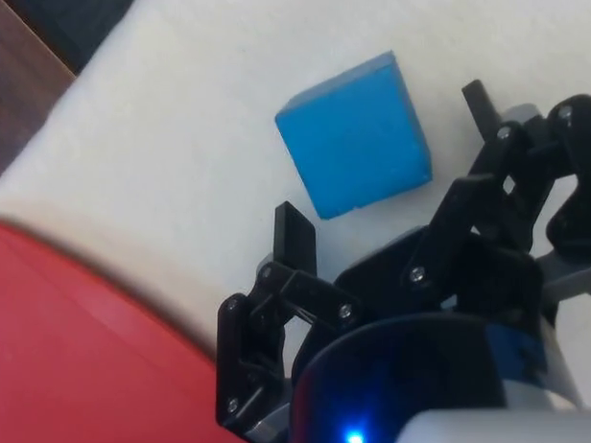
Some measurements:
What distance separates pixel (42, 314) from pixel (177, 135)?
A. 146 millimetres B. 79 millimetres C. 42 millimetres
A
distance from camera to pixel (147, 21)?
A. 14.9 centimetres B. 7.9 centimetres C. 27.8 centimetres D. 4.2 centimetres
C
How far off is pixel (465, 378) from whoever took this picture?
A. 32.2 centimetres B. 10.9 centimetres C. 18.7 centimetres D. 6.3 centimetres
B
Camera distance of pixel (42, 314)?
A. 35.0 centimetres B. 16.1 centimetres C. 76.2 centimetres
A
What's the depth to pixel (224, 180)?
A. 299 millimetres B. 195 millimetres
A
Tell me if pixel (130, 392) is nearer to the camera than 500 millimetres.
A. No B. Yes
B
